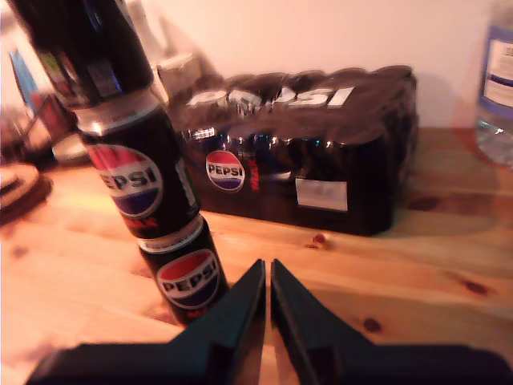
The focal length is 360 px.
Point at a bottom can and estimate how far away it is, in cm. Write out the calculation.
Location: (186, 268)
Edges: (157, 286), (218, 258)
Apparent size = √((218 - 157)² + (286 - 258)²) = 67 px
Real size ≈ 6.0 cm
Distance from the camera = focal length · real size / apparent size = 360 · 6.0 / 67 = 32.2 cm
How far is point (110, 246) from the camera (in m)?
0.50
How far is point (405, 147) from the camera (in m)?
0.44
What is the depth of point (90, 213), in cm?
58.8
